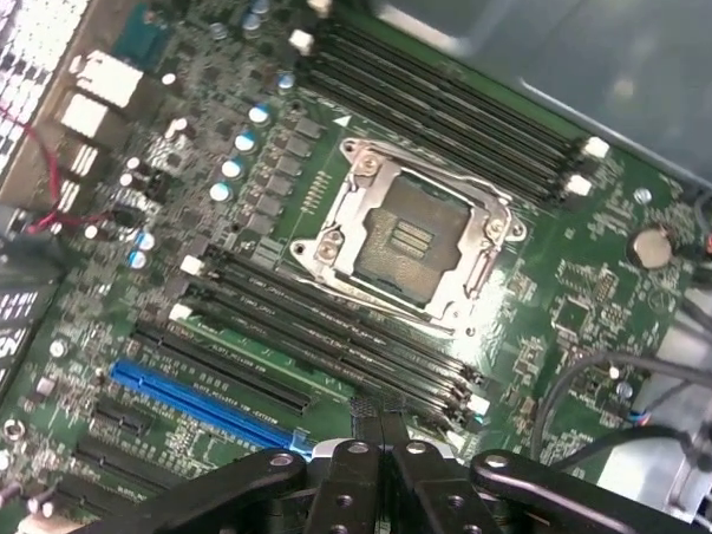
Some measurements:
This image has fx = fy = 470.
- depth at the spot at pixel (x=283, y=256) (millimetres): 228
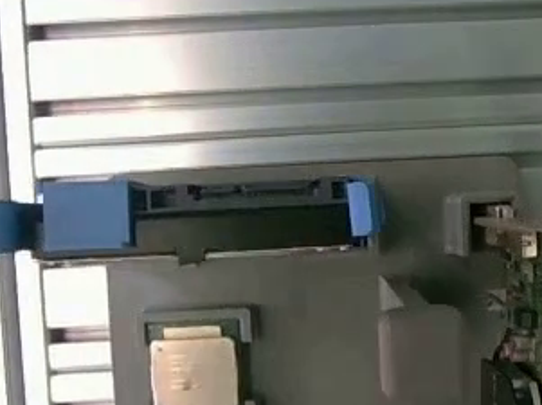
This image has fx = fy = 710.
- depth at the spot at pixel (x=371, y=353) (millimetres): 366
